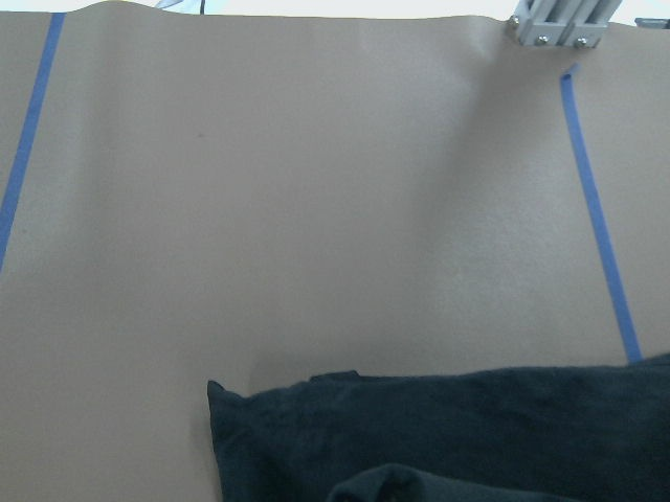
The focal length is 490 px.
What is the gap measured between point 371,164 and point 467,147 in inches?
2.88

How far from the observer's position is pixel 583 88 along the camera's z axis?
383mm

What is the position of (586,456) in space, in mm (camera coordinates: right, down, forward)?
(138, 111, 266)

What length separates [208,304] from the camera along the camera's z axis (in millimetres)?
304

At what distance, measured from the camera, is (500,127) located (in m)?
0.366

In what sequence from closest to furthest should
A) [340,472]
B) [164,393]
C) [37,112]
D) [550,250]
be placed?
[340,472] < [164,393] < [550,250] < [37,112]

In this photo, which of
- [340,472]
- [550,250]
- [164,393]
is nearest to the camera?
[340,472]

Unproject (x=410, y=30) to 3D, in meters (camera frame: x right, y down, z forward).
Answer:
(0.062, -0.182, 0.397)

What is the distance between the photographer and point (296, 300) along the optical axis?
30.8cm

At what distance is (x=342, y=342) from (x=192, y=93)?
0.713ft

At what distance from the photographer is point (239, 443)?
26.5 cm

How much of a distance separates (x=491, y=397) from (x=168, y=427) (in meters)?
0.183

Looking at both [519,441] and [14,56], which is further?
[14,56]

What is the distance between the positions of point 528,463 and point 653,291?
150 millimetres

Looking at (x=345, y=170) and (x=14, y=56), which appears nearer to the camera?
(x=345, y=170)

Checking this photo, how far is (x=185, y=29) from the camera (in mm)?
387

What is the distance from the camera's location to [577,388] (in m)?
0.278

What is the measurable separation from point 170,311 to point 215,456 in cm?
9.1

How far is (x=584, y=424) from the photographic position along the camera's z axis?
272mm

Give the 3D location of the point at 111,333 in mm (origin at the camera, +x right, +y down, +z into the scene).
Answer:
(-135, 48, 295)

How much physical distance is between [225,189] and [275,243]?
5.4 cm

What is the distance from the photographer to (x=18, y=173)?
332mm

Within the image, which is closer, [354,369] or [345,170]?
[354,369]
